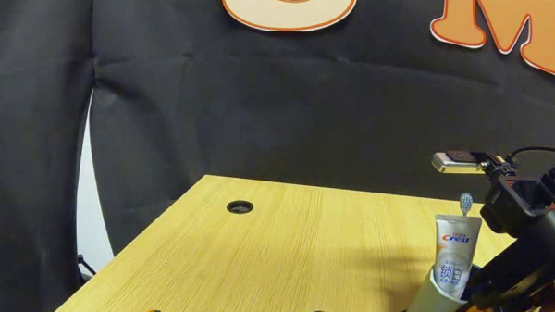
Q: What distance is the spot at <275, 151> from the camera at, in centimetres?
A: Somewhere near 71.3 centimetres.
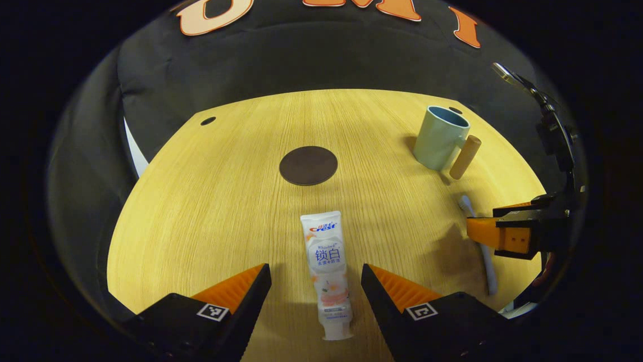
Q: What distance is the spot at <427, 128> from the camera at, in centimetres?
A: Somewhere near 23.1 centimetres.
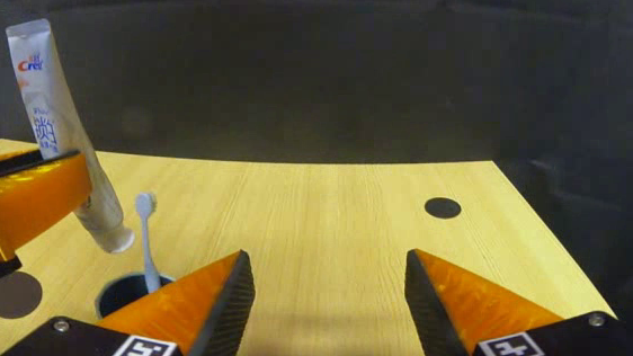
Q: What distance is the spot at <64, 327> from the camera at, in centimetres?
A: Somewhere near 7.6 centimetres.
